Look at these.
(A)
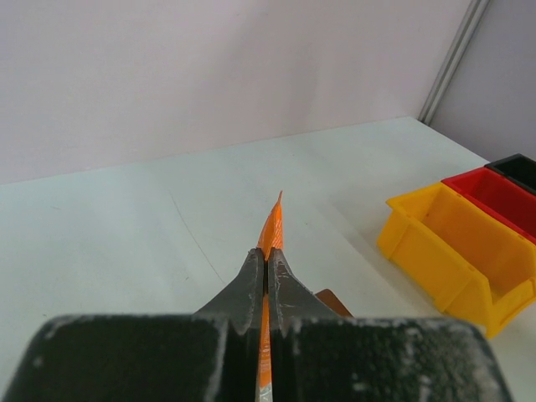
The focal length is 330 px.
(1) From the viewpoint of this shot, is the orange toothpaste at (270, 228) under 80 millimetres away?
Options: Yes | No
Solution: No
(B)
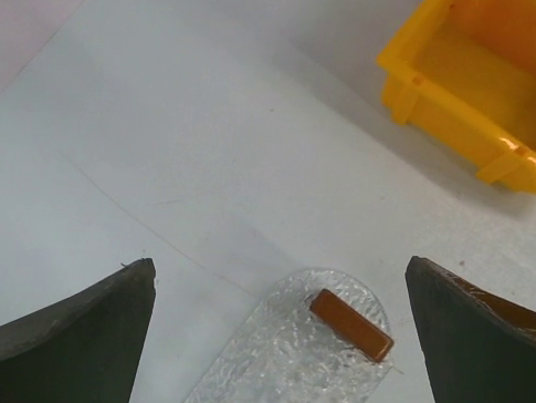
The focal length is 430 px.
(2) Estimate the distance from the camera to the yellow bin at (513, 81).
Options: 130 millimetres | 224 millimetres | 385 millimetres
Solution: 385 millimetres
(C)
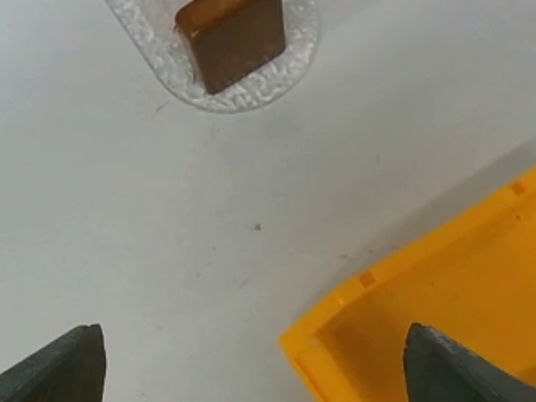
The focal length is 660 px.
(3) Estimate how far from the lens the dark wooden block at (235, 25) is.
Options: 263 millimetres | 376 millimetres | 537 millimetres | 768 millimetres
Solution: 376 millimetres
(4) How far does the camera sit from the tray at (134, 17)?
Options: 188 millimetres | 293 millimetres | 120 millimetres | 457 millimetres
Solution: 457 millimetres
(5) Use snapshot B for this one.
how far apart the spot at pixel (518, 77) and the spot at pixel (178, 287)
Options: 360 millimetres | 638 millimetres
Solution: 360 millimetres
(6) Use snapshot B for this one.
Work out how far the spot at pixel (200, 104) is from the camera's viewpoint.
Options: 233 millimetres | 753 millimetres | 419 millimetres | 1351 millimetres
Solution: 419 millimetres
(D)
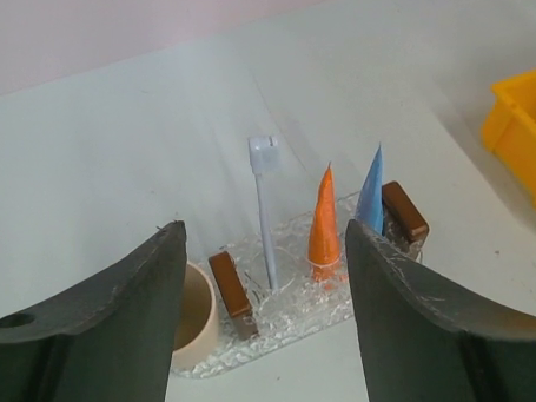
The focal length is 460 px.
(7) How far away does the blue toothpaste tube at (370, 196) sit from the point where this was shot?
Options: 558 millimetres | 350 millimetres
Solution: 350 millimetres
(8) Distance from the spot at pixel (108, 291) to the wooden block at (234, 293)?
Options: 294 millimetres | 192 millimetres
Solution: 294 millimetres
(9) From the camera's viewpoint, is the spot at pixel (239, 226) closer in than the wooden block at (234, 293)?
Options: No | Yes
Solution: No
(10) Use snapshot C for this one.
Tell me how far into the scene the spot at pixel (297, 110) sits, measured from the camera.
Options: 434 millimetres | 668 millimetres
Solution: 434 millimetres
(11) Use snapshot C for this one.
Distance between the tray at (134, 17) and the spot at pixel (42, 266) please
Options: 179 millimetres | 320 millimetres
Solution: 179 millimetres
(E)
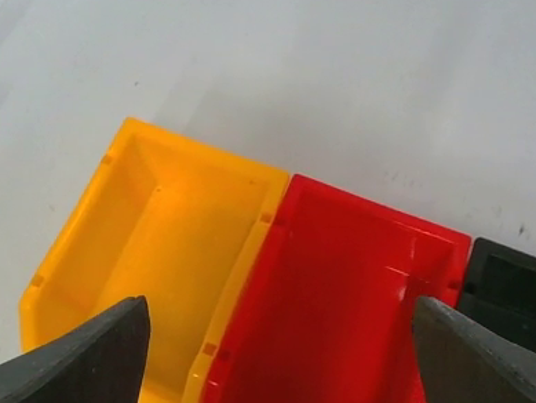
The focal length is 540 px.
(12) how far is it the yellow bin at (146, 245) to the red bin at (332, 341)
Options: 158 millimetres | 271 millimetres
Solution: 158 millimetres
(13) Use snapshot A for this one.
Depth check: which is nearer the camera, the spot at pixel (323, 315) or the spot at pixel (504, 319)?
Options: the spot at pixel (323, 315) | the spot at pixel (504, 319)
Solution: the spot at pixel (323, 315)
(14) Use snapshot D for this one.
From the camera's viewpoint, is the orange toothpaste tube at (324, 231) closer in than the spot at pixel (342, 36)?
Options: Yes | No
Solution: Yes
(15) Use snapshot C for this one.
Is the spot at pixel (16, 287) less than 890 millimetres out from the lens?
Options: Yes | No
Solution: Yes
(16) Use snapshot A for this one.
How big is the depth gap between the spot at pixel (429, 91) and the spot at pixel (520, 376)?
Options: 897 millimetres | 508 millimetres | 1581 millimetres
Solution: 508 millimetres
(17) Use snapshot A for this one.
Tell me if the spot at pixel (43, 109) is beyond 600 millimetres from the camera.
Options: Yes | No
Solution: No
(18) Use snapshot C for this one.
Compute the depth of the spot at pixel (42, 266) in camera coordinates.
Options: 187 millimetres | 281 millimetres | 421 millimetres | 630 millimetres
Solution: 421 millimetres
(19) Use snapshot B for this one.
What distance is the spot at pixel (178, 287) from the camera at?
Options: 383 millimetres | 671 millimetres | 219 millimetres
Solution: 383 millimetres
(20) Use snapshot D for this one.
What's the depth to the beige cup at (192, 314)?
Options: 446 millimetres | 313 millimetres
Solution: 446 millimetres
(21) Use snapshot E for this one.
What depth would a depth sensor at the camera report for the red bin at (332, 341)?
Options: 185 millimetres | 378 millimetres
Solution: 378 millimetres
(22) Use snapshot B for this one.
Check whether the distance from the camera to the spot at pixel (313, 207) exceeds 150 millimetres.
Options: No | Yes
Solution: Yes
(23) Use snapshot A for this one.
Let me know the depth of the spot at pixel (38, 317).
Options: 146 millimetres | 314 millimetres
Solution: 314 millimetres
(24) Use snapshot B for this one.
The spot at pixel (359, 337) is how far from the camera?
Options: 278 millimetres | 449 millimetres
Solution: 278 millimetres
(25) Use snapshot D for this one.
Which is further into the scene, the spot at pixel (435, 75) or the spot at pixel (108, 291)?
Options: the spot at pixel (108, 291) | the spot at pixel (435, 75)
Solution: the spot at pixel (435, 75)
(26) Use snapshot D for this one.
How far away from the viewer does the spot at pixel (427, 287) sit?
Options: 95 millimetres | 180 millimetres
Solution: 95 millimetres
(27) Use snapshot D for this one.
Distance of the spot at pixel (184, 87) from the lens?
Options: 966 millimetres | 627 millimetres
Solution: 627 millimetres
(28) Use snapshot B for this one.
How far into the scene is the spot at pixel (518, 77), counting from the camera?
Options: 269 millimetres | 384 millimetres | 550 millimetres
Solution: 384 millimetres
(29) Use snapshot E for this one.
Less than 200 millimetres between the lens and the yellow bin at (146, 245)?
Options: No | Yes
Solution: No
